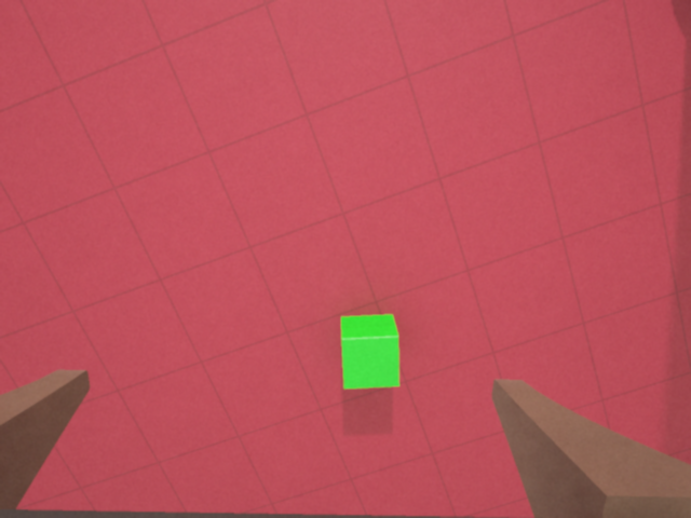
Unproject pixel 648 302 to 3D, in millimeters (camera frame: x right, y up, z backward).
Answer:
(156, -23, -252)

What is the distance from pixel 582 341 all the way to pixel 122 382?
0.245m

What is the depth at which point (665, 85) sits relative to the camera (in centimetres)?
22.2

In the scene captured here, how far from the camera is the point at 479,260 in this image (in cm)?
24.4

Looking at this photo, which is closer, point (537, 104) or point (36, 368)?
point (537, 104)

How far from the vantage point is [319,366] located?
0.259m

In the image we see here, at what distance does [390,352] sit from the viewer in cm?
22.8

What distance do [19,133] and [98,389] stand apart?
13.4 cm

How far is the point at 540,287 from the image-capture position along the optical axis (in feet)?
0.815

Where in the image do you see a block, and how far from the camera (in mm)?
[369,351], 228 mm

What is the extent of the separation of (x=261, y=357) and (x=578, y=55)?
0.689 feet

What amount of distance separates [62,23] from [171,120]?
0.059 meters

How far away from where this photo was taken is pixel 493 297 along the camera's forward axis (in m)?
0.250

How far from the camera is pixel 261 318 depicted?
251 mm

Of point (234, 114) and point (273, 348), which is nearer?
point (234, 114)

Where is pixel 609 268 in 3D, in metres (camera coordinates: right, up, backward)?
(0.133, -0.005, -0.246)

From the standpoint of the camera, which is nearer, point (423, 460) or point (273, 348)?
point (273, 348)

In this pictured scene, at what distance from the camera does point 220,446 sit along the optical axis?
272 millimetres
